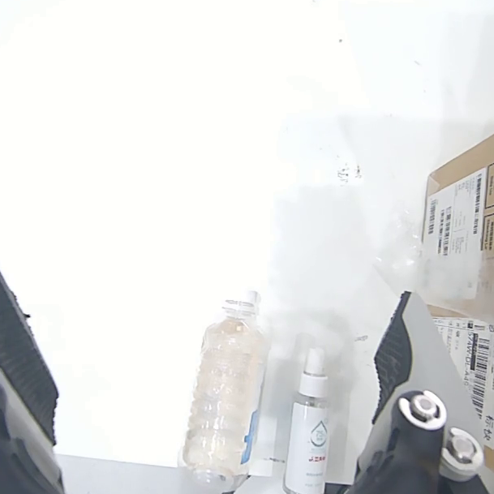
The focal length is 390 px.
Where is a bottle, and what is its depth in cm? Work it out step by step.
Position in the image: (226, 396)
Edges: (196, 379), (260, 391)
Span in pixels = sqrt((260 - 196)**2 + (391 - 379)**2) = 65 px
Physical span ~ 6.1 cm
Depth = focal length * physical span / span in pixels = 390 * 6.1 / 65 = 36.6 cm
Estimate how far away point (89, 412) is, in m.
0.408
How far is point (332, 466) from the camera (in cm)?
38.8
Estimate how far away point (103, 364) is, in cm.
40.8
